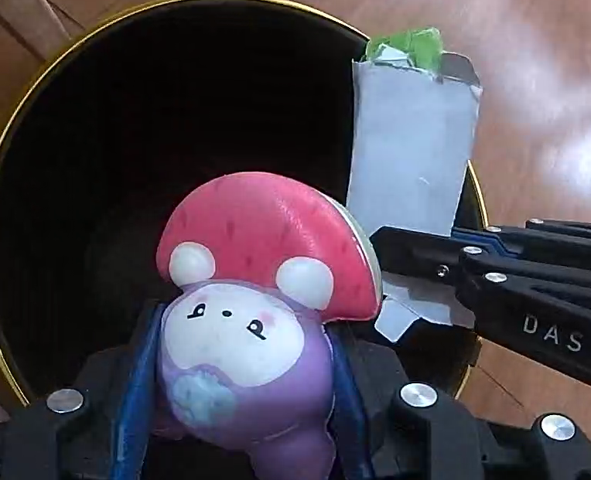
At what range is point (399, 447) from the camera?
0.244 ft

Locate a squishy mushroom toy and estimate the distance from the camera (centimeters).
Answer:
[257, 301], 9.9 centimeters

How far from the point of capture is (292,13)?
0.217 m

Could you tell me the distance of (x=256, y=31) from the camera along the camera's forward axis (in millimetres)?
228

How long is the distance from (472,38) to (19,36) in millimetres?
635

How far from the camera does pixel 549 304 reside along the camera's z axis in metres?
0.127

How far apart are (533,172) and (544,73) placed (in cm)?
21.1

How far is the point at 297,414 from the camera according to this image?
0.093m

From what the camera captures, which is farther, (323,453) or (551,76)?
(551,76)

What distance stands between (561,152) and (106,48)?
2.422 feet

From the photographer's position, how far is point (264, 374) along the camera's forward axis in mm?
90

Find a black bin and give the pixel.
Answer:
(80,153)

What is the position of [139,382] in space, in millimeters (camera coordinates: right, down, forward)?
(-29, 28, 86)

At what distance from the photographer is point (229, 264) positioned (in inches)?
4.25

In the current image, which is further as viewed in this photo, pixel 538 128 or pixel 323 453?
pixel 538 128

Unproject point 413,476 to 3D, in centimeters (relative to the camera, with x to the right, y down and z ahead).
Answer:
(2.0, 3.8, 6.9)

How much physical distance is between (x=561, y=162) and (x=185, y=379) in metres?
0.777

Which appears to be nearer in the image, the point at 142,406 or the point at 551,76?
the point at 142,406

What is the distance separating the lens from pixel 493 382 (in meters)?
0.586
